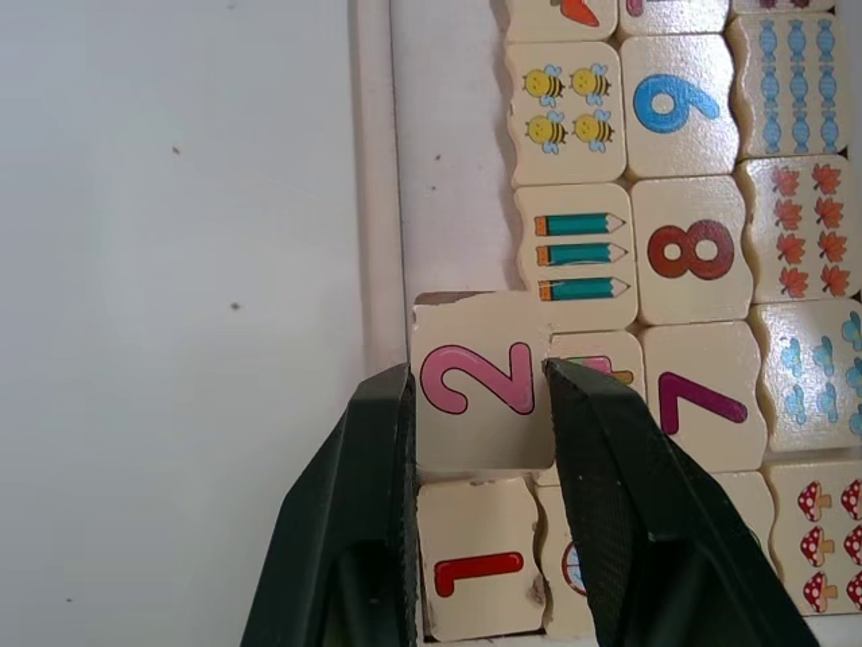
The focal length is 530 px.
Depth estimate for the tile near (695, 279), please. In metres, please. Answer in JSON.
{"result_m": 0.126}
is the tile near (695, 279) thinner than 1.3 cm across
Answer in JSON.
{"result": false}
